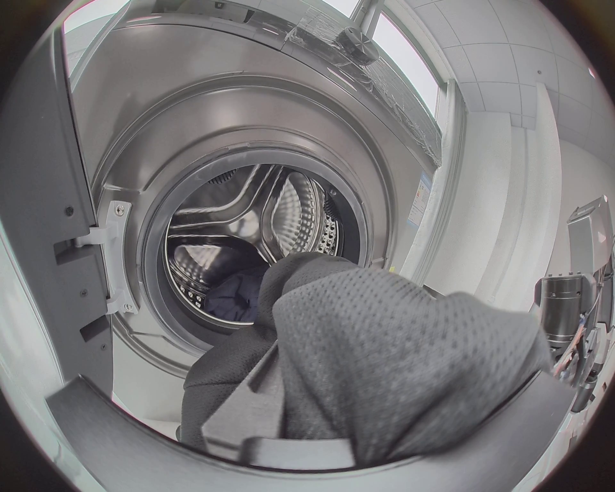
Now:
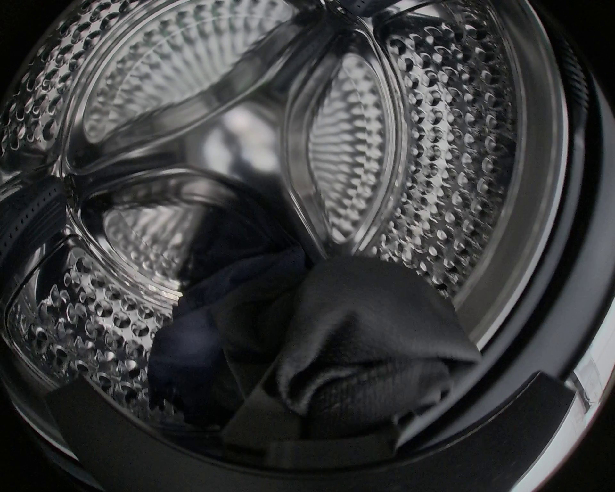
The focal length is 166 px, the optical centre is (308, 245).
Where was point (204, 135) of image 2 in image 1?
[230, 221]
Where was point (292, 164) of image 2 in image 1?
[263, 231]
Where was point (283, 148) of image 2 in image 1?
[259, 225]
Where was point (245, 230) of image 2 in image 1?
[244, 256]
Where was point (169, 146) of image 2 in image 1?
[216, 224]
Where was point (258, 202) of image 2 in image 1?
[249, 245]
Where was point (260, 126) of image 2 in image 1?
[250, 218]
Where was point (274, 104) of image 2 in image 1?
[255, 209]
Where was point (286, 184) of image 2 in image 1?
[261, 238]
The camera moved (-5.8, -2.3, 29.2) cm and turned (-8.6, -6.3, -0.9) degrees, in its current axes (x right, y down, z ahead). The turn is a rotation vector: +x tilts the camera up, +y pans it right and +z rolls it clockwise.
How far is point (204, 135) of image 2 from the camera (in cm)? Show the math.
In image 1: (230, 221)
Lens distortion: too large to triangulate
Depth by eye ≈ 12.2 cm
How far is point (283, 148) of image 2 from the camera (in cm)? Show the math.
In image 1: (259, 225)
Lens distortion: too large to triangulate
Depth by eye ≈ 15.5 cm
